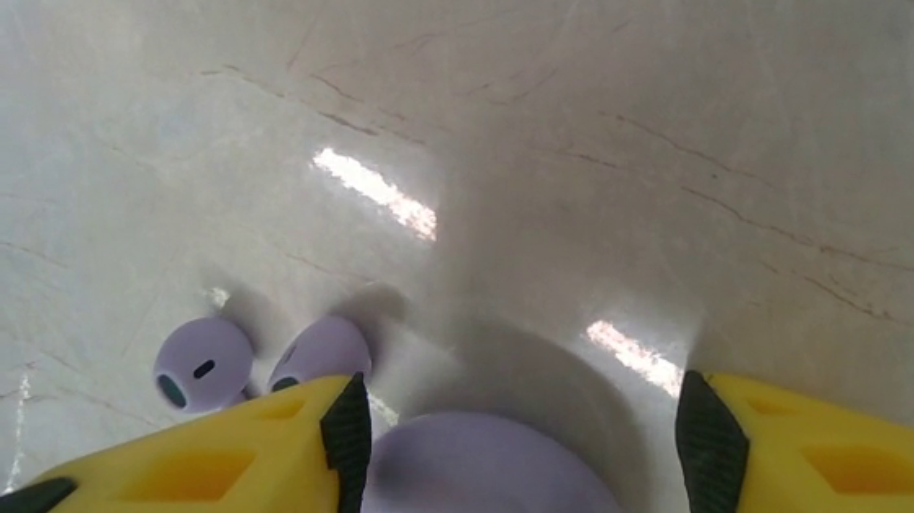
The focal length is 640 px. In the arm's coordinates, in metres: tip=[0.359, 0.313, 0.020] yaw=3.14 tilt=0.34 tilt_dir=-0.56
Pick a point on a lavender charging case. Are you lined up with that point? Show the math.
Lavender charging case: at (491, 491)
Spot straight below the gripper: (537, 377)
Error right in the image ~ -0.002 m
Error up in the image ~ -0.007 m
Image right, in the arm's axes = (cos(yaw), sin(yaw)) = (cos(3.14), sin(3.14)) = (-1.000, 0.002)
Image up, in the arm's axes = (-sin(yaw), cos(yaw)) = (-0.002, -1.000)
Move = error right * image right + error up * image up = -0.002 * (-1.000, 0.002) + (-0.007) * (-0.002, -1.000) = (0.002, 0.007) m
New position = tip + move = (0.359, 0.313) + (0.002, 0.007) = (0.361, 0.320) m
Length of the move = sqrt(0.002**2 + 0.007**2) = 0.007 m
Lined up (within 0.02 m)? 0.007 < 0.02, so yes
